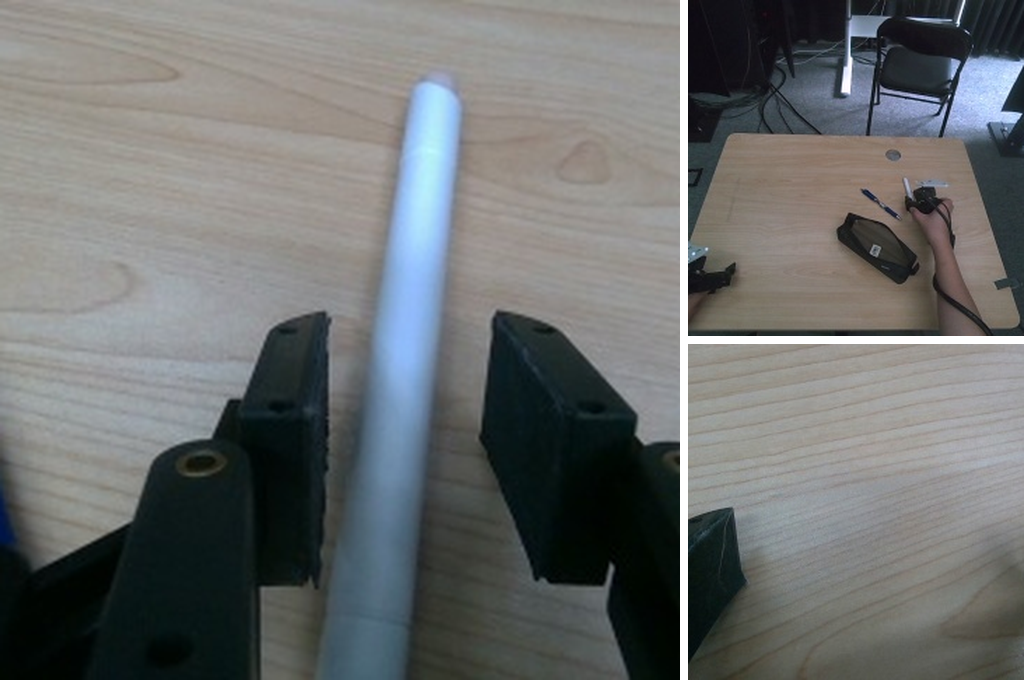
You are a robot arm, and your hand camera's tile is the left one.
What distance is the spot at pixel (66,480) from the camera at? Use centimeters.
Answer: about 11 cm
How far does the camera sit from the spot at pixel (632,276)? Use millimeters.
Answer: about 128 mm
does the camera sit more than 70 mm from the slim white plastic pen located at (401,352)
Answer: yes
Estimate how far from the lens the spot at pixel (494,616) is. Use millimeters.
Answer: about 98 mm
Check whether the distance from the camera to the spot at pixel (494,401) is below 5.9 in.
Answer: yes
